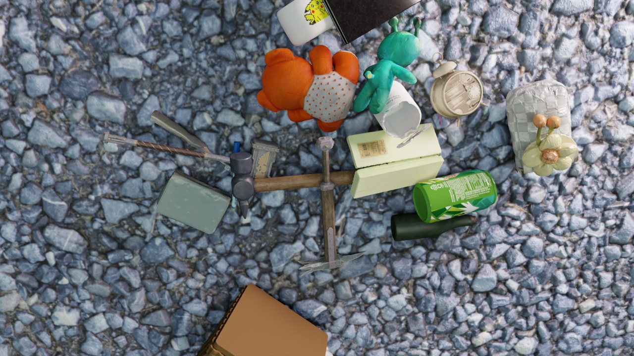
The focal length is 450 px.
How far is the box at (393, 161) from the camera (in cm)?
87.6
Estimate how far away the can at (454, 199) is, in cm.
90.1
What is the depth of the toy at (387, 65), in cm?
81.2
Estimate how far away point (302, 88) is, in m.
0.791
